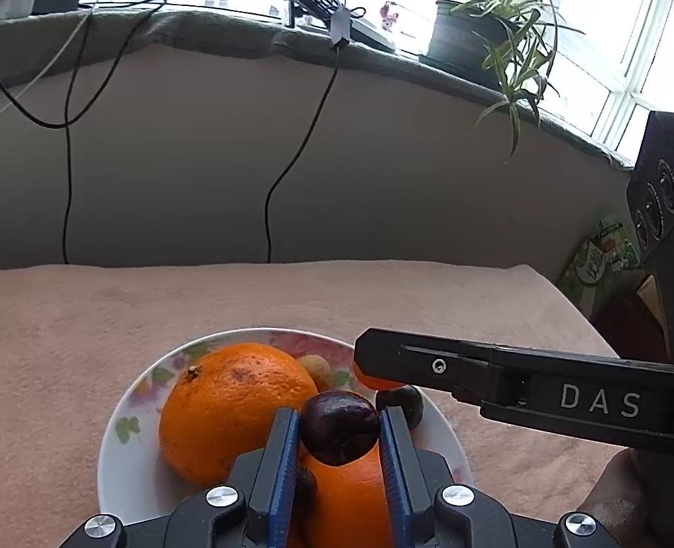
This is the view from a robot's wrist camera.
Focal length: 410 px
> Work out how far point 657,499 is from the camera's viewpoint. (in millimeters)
About 84 mm.
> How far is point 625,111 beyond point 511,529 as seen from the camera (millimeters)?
About 1502 mm.
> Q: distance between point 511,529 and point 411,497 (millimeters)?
About 23 mm.
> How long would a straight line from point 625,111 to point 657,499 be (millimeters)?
About 2204 mm.
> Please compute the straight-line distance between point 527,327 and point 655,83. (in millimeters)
About 2090 mm.
